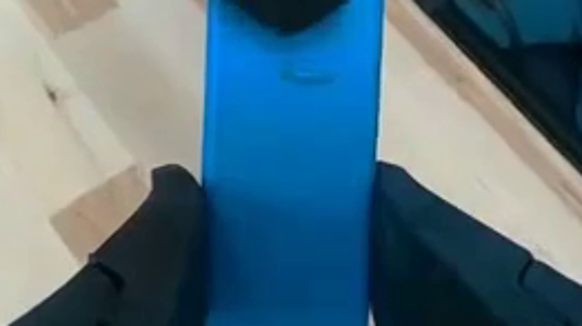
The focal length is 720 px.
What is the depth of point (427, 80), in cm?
37.7
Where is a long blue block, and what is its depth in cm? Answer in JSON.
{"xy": [289, 85], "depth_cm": 9.9}
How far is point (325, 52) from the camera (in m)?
0.098
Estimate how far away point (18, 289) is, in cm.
29.0
